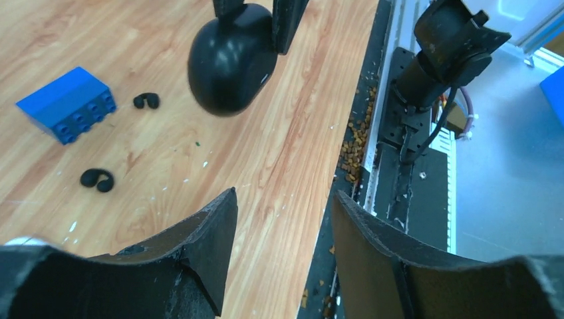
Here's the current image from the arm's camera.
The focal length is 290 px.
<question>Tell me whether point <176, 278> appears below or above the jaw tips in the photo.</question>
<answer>below</answer>
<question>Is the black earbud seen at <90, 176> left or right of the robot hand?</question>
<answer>left</answer>
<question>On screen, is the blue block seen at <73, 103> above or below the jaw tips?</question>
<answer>above</answer>
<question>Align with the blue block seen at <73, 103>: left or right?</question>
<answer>left</answer>
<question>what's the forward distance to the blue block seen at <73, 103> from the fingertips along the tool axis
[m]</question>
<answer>approximately 0.125 meters</answer>
